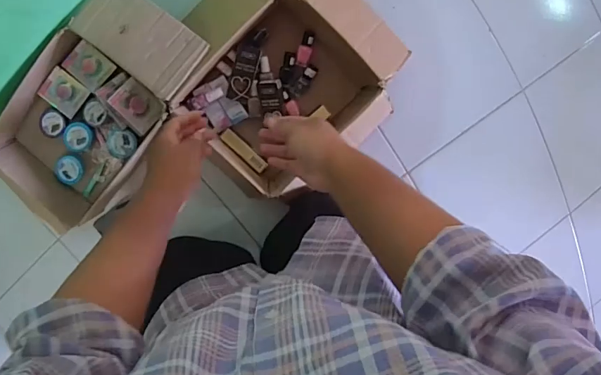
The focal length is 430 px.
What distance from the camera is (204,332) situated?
301 mm

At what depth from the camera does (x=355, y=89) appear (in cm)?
73.1

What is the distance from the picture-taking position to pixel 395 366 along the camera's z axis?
0.22 m

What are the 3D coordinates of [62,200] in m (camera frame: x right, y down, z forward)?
(-0.426, 0.011, 0.699)

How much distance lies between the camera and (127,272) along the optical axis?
391 mm

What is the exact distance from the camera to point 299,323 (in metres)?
0.29

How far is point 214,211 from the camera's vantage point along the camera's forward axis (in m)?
0.75

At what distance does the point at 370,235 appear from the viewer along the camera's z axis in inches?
17.37

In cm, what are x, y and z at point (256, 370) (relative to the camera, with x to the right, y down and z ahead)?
(-2.6, 11.6, 25.7)

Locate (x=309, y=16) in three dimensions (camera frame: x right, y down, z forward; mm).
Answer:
(25, -283, 678)

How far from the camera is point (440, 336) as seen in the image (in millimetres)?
318

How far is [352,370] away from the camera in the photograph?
229 millimetres
